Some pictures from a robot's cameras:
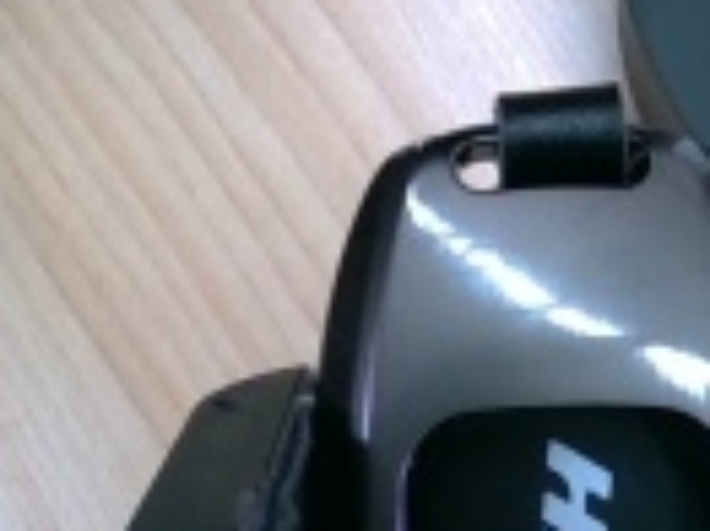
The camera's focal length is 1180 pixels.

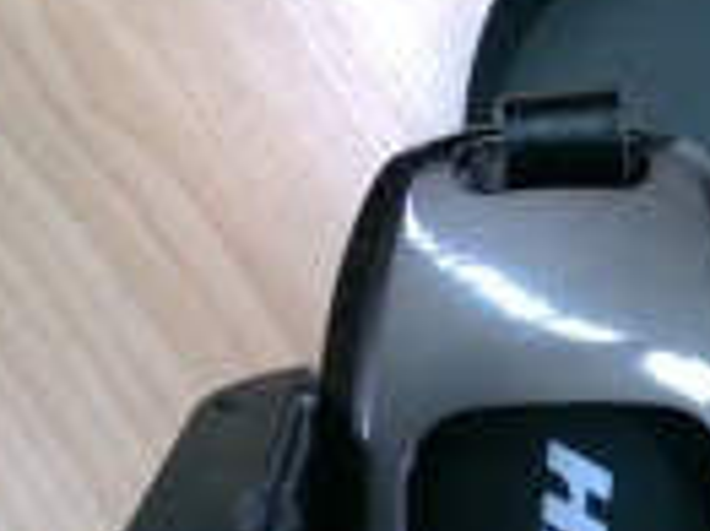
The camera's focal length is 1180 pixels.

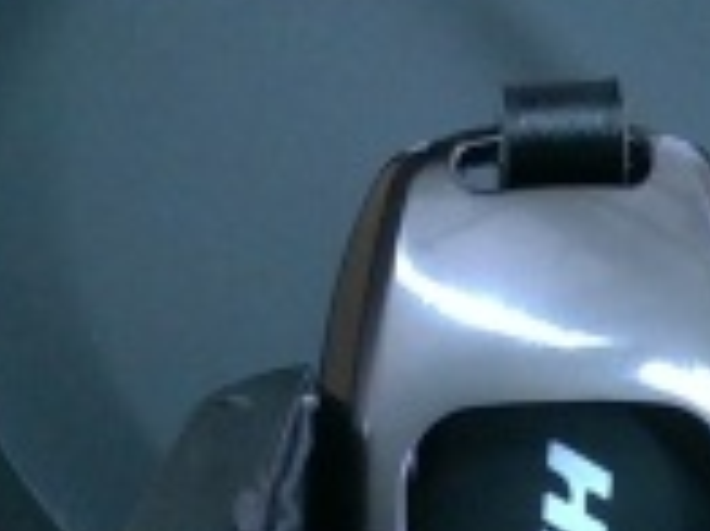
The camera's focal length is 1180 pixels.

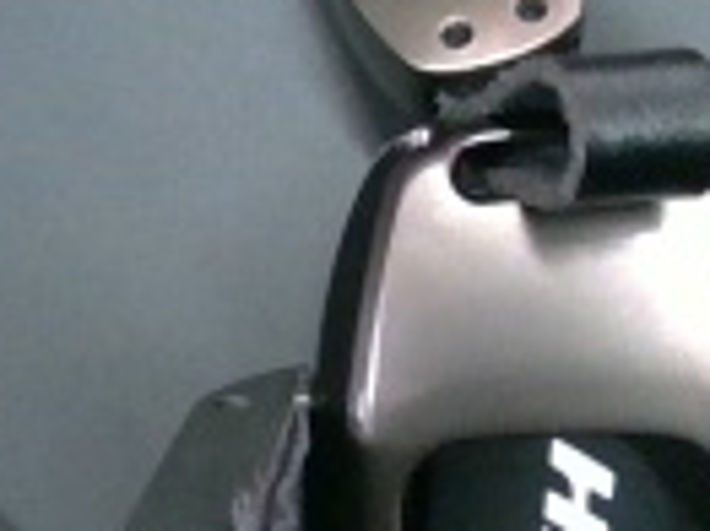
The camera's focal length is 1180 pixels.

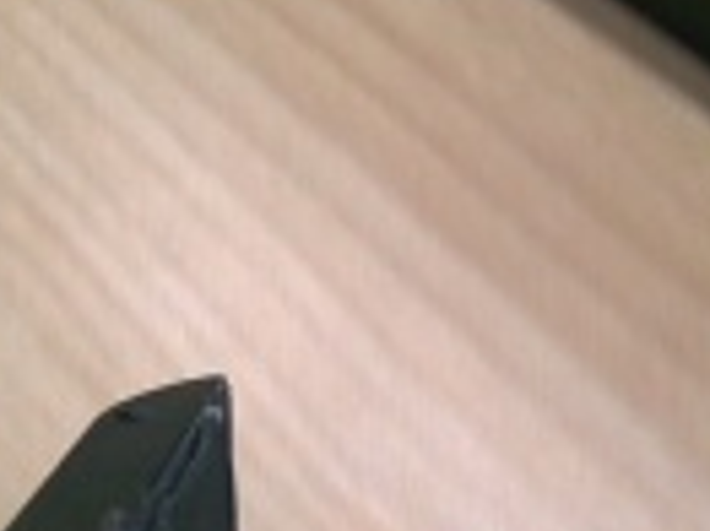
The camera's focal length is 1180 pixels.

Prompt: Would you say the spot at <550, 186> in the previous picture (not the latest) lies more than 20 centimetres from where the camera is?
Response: No.

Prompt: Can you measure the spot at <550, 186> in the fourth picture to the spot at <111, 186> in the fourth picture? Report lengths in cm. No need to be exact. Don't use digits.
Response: Six centimetres.

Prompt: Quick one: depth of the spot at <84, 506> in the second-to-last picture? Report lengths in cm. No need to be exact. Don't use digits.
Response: Twelve centimetres.

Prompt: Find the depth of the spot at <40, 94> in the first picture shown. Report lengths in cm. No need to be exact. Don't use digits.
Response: Twenty-six centimetres.

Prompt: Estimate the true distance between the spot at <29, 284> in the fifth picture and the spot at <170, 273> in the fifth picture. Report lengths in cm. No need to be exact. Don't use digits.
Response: Two centimetres.

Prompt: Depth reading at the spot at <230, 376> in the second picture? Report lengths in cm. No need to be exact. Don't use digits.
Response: Twenty-five centimetres.

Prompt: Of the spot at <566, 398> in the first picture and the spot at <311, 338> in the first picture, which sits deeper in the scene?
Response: The spot at <311, 338> in the first picture.

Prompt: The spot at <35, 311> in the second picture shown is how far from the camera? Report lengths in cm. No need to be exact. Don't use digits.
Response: Twenty-six centimetres.

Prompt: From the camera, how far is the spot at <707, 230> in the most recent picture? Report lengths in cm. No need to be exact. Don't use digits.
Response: Eighteen centimetres.

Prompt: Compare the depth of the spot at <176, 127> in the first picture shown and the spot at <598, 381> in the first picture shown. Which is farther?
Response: The spot at <176, 127> in the first picture shown.

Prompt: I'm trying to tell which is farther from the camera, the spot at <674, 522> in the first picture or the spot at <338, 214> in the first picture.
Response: The spot at <338, 214> in the first picture.

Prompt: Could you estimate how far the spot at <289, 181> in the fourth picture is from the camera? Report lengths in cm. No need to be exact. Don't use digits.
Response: Twelve centimetres.

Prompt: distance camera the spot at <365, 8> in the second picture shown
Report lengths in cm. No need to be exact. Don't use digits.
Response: Twenty-seven centimetres.

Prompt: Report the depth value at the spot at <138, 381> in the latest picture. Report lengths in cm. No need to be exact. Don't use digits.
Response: Seventeen centimetres.

